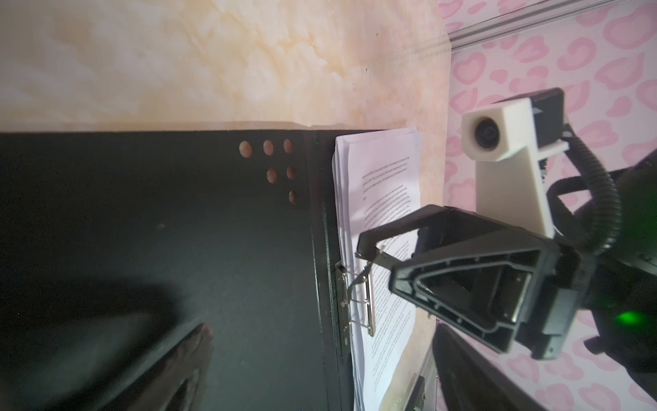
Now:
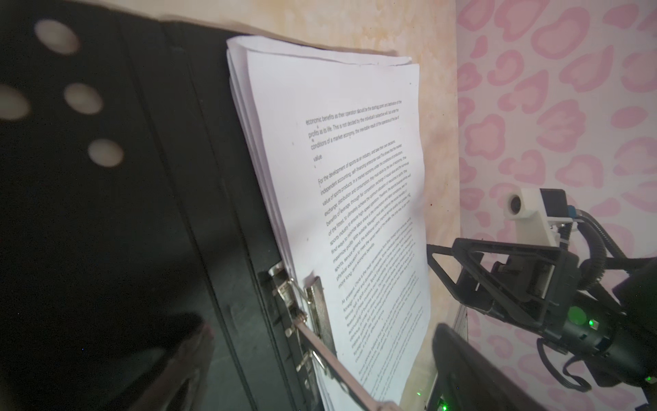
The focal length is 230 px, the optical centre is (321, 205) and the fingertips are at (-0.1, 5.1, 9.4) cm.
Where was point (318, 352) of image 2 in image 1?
[354, 322]
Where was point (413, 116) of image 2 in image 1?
[415, 167]
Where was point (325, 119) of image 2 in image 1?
[369, 174]
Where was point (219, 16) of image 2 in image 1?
[335, 122]
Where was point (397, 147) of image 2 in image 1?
[403, 189]
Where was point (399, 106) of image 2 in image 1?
[407, 161]
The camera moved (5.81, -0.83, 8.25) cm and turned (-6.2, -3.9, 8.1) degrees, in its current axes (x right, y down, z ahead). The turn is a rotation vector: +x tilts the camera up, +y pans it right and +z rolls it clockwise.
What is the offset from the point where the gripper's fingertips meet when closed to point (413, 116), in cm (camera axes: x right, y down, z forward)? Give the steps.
Match in image 1: (415, 167)
Lens distortion: small, but non-square pixels can throw off triangulation
Depth ≈ 26.2 cm
Right of the camera ≈ 10.5 cm
Down from the camera ≈ -9.4 cm
From the fingertips = (right, down, depth) - fingertips = (10.5, -9.4, 26.2) - (-0.1, 5.1, 9.4) = (10.6, -14.5, 16.8) cm
Between the fingers? no
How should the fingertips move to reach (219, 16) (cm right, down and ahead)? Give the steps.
Match in image 1: (335, 122)
Lens distortion: small
With the camera's turn undone = (335, 122) rotated by (6.2, 3.9, -8.1) degrees = (337, 90)
Disparity in x = 337 - 219 = 118 px
Pixels from centre = 337 - 321 = 16 px
Depth = (focal length · move right - pixels from centre · move ahead) / disparity = (230 · 5.81 - 16 · 8.25) / 118 = (1336.3 - 132) / 118 = 1204.3 / 118 = 10.2 cm
Right of the camera ≈ -4.6 cm
Down from the camera ≈ -7.8 cm
From the fingertips = (right, down, depth) - fingertips = (-4.6, -7.8, 10.2) - (-0.1, 5.1, 9.4) = (-4.5, -12.9, 0.8) cm
Between the fingers? no
